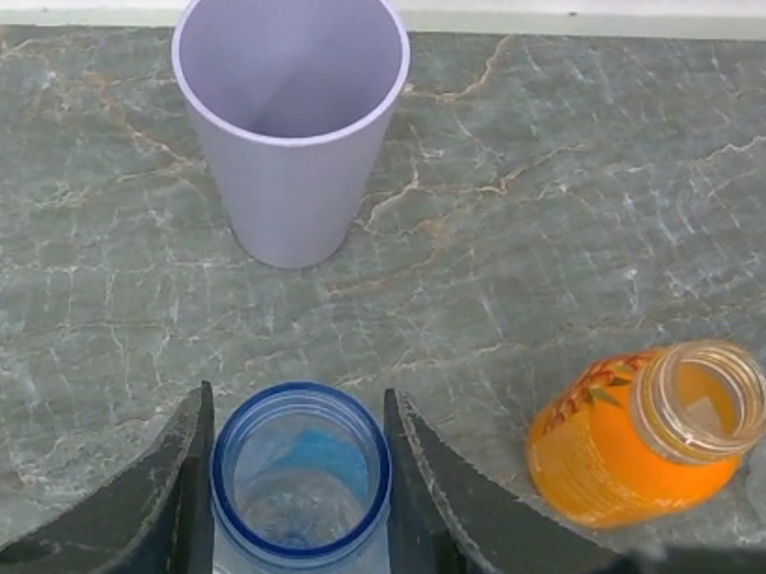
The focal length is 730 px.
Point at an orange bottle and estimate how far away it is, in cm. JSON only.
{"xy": [649, 433], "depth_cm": 24.7}
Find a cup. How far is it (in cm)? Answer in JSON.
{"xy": [289, 51], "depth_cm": 31.4}
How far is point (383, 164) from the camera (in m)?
0.401
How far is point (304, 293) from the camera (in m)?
0.369
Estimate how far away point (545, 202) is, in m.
0.395
